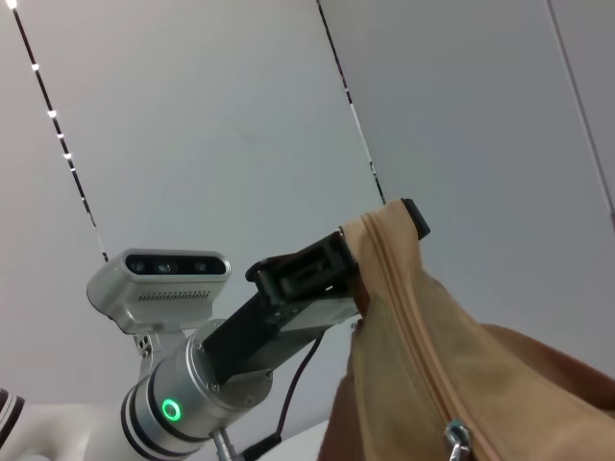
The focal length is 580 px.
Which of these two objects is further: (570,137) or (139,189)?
(139,189)

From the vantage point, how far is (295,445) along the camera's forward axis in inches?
30.15

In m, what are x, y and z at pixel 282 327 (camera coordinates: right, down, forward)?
(-0.015, 0.046, 0.278)

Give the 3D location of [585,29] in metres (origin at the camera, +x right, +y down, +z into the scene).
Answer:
(0.249, -0.186, 0.538)

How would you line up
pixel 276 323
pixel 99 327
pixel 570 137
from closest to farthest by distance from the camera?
1. pixel 276 323
2. pixel 570 137
3. pixel 99 327

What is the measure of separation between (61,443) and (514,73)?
54.2cm

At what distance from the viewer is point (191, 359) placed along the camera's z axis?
0.33 meters

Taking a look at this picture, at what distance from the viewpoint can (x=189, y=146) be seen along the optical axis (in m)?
0.79

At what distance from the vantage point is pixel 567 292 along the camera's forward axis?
0.65 metres

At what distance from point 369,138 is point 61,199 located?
0.43 metres

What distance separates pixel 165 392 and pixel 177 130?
50.9cm

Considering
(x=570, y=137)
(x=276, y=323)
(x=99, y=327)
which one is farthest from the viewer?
(x=99, y=327)

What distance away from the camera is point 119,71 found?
766 mm

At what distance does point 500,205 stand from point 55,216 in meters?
0.55

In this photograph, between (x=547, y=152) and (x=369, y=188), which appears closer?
(x=547, y=152)

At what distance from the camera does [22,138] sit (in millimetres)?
735

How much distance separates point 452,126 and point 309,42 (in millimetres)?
257

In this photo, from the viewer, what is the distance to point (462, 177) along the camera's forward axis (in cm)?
72.2

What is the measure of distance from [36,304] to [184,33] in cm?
40.2

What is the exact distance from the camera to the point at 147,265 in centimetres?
38.8

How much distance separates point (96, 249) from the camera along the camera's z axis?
757 millimetres

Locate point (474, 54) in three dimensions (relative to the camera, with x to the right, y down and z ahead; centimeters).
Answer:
(17.7, -19.6, 64.7)
